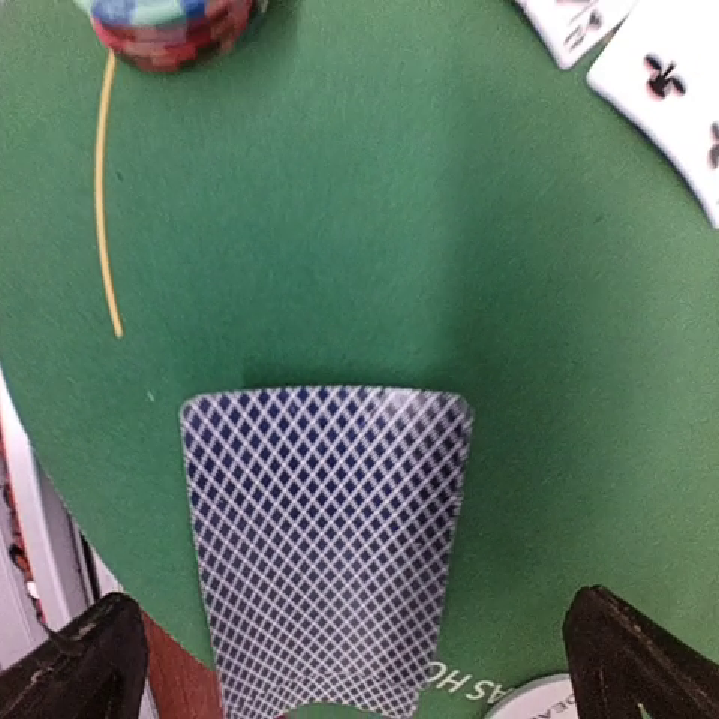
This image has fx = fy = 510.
The playing card @ column 706, row 74 is positioned to the gripper's right.
The fingertips would draw level with the playing card @ column 706, row 74 after a forward move of seven centimetres.
In the end effector frame, the vertical misalignment between the approach axis and the playing card @ column 706, row 74 is twelve centimetres up.
